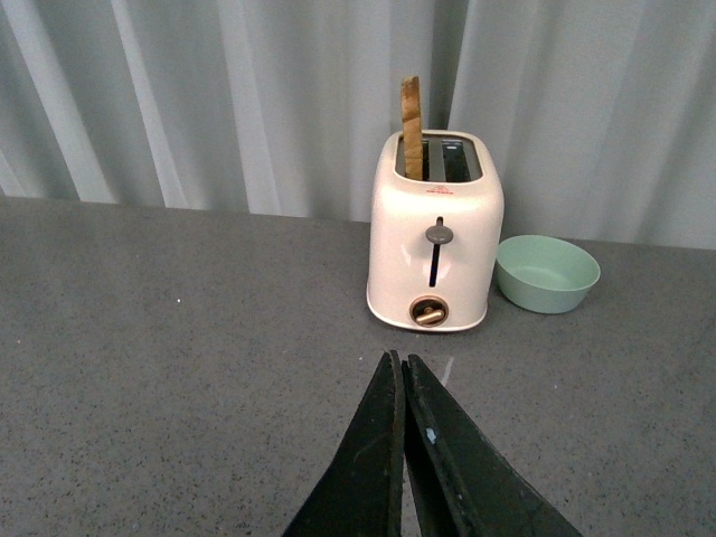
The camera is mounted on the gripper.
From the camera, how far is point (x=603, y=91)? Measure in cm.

roughly 53.9 cm

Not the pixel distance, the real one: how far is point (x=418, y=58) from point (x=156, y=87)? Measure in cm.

roughly 36.7 cm

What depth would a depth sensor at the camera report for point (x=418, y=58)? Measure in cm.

roughly 56.3 cm

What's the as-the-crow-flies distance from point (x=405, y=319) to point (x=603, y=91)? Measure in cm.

roughly 37.4 cm

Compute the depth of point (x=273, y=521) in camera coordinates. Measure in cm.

roughly 32.1 cm

